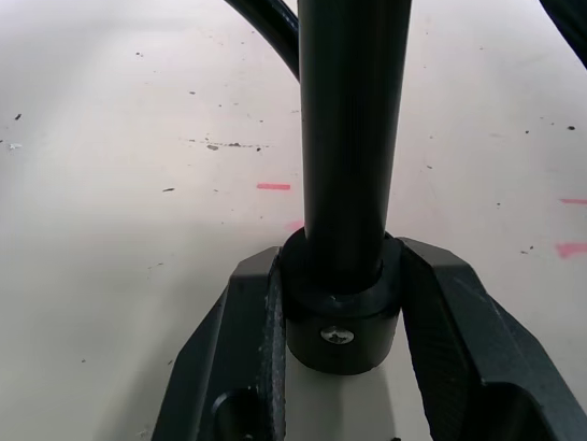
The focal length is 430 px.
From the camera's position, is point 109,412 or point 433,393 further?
point 109,412

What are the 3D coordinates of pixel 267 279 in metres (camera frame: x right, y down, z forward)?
(-0.004, 0.010, 0.075)

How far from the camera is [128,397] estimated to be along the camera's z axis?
9.5 centimetres

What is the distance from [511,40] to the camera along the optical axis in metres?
0.20

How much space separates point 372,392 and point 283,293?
34mm

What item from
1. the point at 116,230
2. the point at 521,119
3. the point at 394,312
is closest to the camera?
the point at 394,312

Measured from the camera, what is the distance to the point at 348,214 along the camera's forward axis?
0.07 m

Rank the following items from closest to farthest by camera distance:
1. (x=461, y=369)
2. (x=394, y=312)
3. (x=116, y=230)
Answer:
(x=461, y=369)
(x=394, y=312)
(x=116, y=230)

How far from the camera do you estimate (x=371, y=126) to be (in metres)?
0.07

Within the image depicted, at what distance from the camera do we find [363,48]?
61 mm

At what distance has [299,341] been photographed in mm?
91

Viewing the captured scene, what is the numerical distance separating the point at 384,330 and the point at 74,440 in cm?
6.8

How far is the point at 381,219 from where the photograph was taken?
7.8 centimetres

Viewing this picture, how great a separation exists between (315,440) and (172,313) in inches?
1.78

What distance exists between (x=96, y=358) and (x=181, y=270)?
29mm

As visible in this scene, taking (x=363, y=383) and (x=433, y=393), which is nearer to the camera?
(x=433, y=393)

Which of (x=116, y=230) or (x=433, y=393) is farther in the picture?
(x=116, y=230)

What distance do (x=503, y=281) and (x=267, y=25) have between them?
89 mm

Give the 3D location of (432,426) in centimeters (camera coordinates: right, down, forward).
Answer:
(2.4, 3.6, 7.4)

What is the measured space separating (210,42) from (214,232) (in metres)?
0.11

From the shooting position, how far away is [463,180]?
0.461 feet

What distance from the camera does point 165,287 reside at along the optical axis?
11.2 centimetres

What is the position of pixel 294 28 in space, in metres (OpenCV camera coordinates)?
(0.000, -0.037, 0.081)
